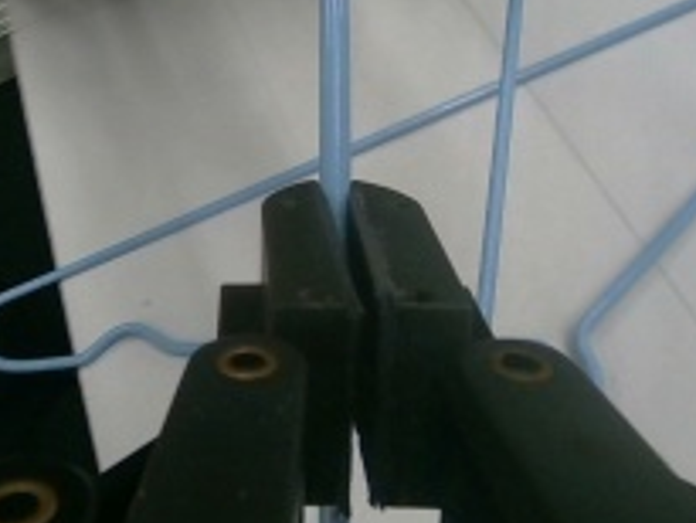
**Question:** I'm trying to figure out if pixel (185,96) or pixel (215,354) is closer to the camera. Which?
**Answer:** pixel (215,354)

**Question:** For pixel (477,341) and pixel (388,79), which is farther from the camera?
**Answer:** pixel (388,79)

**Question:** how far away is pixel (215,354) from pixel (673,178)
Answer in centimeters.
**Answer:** approx. 23.4 cm

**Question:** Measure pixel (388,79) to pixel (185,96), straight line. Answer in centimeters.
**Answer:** approx. 8.9 cm

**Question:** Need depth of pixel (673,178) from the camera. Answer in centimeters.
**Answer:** approx. 26.7 cm

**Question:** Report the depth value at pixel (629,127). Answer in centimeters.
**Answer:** approx. 27.7 cm

